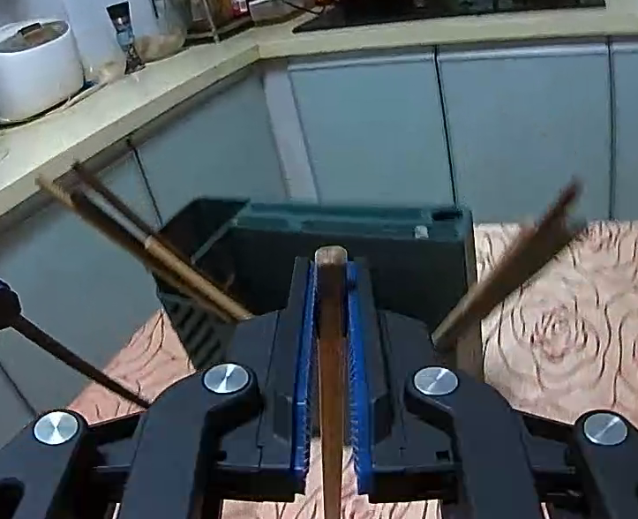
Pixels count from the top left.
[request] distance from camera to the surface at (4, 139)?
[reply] About 987 millimetres
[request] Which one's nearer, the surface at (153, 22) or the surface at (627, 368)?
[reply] The surface at (627, 368)
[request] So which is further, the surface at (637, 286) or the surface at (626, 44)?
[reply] The surface at (626, 44)
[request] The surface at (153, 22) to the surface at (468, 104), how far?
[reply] About 929 millimetres
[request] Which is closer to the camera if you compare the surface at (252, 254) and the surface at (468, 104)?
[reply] The surface at (252, 254)
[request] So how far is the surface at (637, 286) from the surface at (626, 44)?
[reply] About 672 millimetres
